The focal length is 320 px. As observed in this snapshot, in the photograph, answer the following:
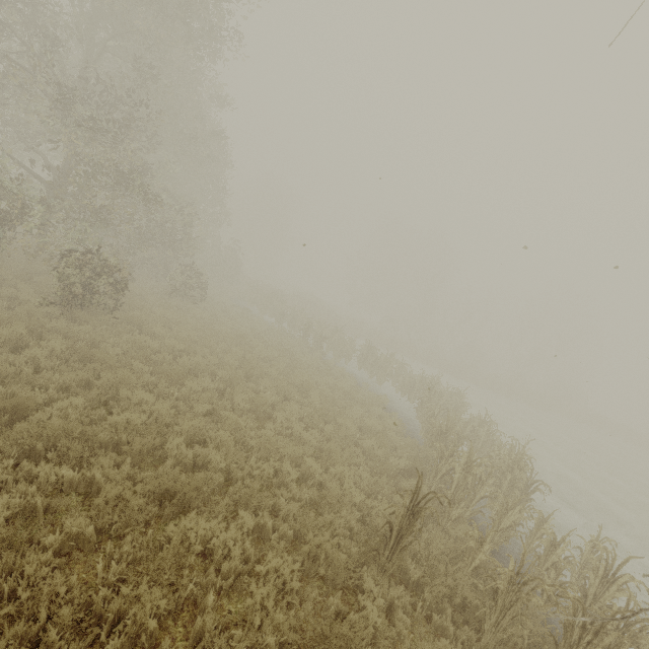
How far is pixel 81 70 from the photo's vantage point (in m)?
14.1

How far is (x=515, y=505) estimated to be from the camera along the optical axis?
713cm

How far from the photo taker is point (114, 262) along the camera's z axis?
1120 cm

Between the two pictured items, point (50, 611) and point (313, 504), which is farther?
point (313, 504)

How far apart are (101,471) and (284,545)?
10.4 feet

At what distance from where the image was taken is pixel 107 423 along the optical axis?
20.7 feet

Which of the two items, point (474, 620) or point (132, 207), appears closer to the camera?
point (474, 620)

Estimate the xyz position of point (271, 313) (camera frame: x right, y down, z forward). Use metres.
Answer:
(-4.27, -0.85, 26.03)

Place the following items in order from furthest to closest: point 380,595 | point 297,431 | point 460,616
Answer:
point 297,431, point 460,616, point 380,595

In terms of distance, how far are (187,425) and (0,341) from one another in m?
4.63

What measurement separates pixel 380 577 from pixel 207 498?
125 inches

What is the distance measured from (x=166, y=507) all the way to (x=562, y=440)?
28.7 meters

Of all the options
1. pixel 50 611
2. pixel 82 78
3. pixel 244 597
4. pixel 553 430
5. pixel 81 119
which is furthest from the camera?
pixel 553 430

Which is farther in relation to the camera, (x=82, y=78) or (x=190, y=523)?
(x=82, y=78)

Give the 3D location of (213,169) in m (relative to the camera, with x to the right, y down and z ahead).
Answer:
(-8.50, -11.83, 24.83)

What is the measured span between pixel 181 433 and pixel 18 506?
281 centimetres

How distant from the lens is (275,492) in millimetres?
6227

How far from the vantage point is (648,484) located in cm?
2175

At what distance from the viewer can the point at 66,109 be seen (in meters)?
12.3

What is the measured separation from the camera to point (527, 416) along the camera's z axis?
2866cm

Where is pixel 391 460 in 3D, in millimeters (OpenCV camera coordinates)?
(1903, 3848, 9156)
